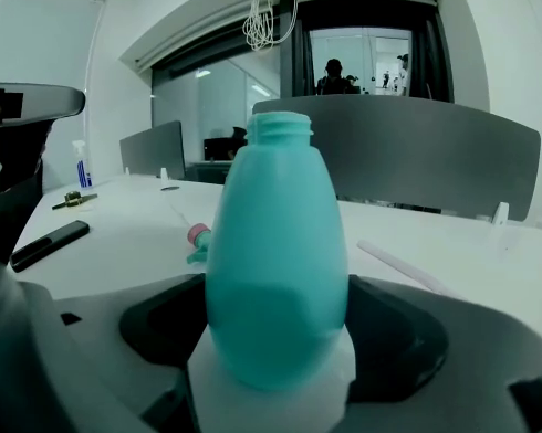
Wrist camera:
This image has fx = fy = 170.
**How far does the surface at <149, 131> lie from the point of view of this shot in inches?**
25.3

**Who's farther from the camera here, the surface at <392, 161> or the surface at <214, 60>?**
surface at <214, 60>

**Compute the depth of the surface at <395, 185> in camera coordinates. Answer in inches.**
12.3

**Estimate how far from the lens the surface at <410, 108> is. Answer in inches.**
9.2

